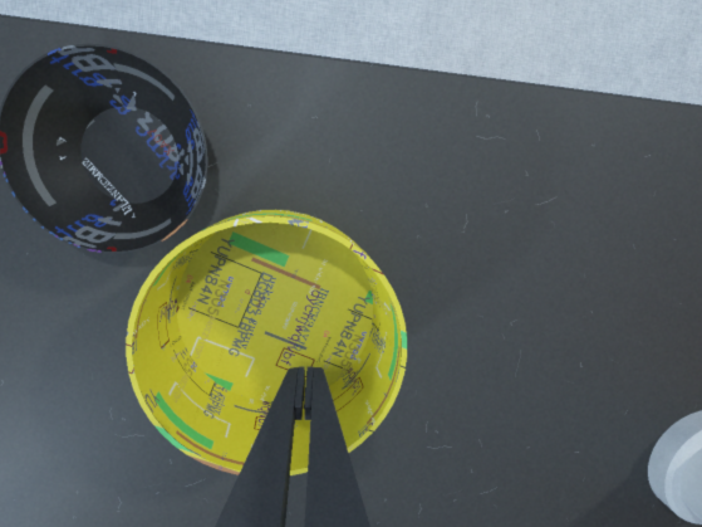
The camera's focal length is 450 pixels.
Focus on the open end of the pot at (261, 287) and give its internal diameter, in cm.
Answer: 14 centimetres.
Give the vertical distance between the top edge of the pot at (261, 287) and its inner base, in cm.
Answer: 7 centimetres.
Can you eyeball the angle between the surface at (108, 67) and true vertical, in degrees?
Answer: 31°.
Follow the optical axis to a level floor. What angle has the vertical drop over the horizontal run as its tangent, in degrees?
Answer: 77°.
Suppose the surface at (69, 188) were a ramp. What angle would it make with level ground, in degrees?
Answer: 54°.
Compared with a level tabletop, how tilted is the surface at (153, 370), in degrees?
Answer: 89°.
